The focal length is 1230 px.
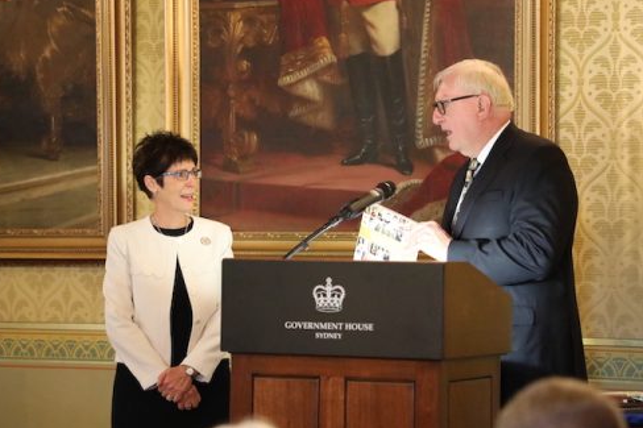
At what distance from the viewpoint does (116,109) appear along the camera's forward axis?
6516 millimetres

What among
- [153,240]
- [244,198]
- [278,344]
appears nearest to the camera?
[278,344]

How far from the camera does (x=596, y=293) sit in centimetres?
584

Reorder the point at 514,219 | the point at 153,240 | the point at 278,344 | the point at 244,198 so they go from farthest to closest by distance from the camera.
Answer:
the point at 244,198, the point at 153,240, the point at 514,219, the point at 278,344

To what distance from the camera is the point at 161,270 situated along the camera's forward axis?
5.22 meters

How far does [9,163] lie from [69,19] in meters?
0.85

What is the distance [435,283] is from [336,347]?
0.34m

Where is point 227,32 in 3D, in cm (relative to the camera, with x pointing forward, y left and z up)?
(636, 49, 94)

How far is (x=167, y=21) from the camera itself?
6.40 metres

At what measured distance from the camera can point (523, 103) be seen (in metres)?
5.85

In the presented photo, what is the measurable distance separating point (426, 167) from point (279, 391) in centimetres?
266

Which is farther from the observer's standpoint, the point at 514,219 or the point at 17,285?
the point at 17,285

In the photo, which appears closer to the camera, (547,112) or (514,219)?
(514,219)

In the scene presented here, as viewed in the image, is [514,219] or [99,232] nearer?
[514,219]

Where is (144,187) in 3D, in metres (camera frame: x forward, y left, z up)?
(5.36, 0.77, 0.11)

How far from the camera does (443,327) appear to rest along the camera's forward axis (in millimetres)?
3430

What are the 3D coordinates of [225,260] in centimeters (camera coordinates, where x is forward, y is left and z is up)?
(369, 29, -14)

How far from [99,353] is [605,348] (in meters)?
2.65

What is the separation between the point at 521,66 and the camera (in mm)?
5865

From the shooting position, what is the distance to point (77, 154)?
6.59 meters

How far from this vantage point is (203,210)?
20.9 ft

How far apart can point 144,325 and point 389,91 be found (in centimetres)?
177

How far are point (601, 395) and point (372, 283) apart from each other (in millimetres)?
1518
